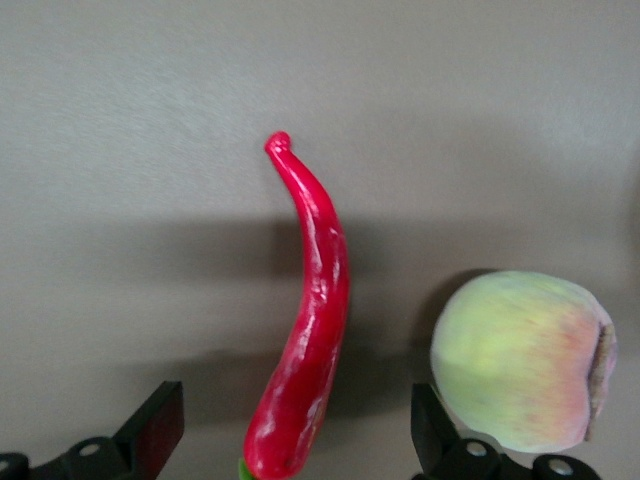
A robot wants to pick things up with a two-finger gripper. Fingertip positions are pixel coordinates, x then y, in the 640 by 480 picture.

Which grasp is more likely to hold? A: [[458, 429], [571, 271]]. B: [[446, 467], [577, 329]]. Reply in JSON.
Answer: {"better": "A", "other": "finger_hits_object"}

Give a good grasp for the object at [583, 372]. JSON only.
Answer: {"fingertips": [[467, 434], [563, 265]]}

